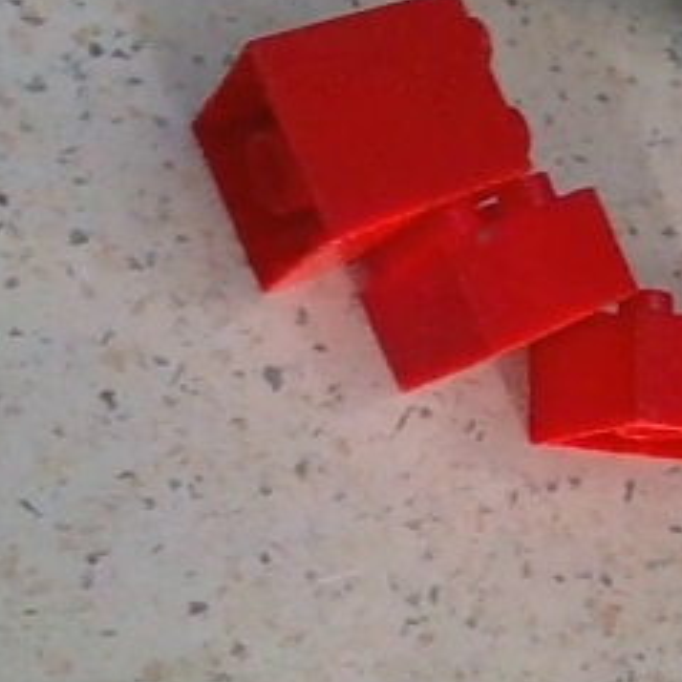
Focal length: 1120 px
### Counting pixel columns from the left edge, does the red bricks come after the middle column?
Yes

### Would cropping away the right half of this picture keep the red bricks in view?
No

